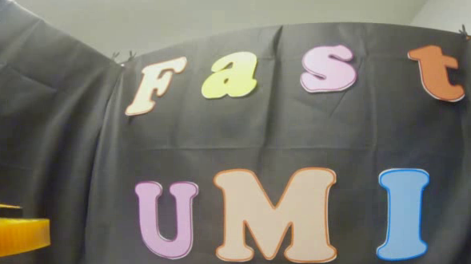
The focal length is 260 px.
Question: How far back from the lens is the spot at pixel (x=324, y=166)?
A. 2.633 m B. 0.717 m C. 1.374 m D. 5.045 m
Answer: B

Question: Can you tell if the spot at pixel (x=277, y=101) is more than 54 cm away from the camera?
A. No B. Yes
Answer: B

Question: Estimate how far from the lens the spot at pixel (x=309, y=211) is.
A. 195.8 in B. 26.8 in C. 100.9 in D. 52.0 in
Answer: B

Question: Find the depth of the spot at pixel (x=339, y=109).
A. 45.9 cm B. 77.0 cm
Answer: B

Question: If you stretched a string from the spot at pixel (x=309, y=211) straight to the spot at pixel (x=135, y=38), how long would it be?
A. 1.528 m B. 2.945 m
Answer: A

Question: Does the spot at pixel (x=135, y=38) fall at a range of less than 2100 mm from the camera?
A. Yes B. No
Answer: A

